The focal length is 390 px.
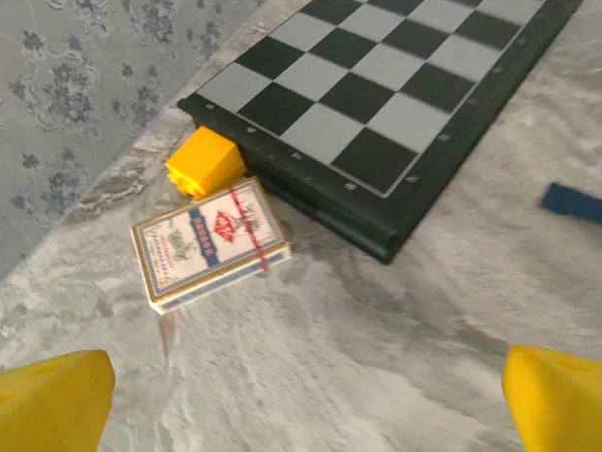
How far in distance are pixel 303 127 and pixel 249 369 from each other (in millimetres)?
154

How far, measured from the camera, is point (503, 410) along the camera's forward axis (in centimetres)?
19.8

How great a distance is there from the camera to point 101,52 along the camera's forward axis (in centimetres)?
31.4

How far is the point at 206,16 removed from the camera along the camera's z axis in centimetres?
40.7

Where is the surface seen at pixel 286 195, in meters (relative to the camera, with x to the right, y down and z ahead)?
(-0.010, -0.021, 0.269)

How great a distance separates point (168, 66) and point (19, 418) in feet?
1.258

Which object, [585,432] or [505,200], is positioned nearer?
[585,432]

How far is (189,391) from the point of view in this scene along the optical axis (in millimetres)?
215

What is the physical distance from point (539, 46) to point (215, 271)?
0.283m

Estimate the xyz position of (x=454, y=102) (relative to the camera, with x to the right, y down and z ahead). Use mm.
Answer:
(103, -83, 259)

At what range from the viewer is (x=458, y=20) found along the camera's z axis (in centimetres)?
30.5

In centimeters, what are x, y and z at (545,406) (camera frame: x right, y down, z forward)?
(5.0, 3.7, 7.9)

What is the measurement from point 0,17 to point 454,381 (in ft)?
1.154

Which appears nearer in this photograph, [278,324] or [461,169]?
[278,324]

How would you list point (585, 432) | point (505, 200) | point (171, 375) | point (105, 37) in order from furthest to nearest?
1. point (105, 37)
2. point (505, 200)
3. point (171, 375)
4. point (585, 432)

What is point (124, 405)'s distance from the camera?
21.4cm

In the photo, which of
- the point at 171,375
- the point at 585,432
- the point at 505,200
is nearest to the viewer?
the point at 585,432

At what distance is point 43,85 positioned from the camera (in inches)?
11.14

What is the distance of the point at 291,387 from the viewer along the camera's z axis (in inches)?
8.37

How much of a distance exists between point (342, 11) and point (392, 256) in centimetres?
21.4

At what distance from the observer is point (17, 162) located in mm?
284

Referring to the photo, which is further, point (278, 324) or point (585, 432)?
point (278, 324)

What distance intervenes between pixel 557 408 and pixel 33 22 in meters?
0.346
